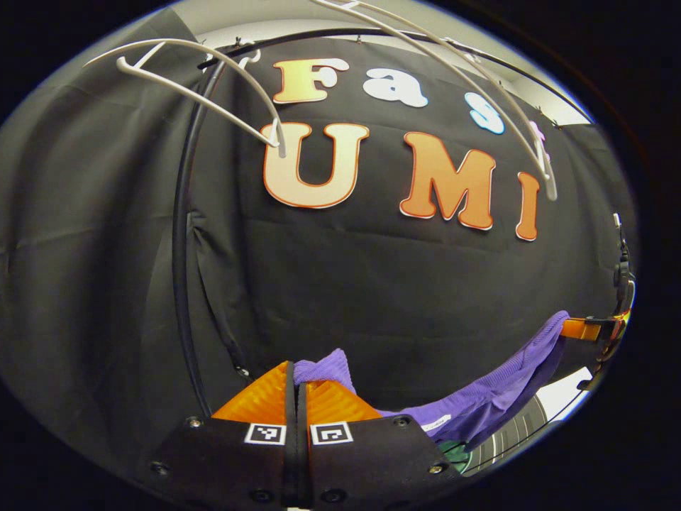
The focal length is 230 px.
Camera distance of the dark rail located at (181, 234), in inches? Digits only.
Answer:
7.1
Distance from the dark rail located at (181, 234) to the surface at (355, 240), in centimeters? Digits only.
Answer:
50.8
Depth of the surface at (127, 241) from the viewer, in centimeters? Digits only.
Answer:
34.8
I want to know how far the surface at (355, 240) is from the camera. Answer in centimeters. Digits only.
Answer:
64.9
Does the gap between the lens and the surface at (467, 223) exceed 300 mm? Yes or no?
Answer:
yes
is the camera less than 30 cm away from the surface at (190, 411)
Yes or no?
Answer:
no
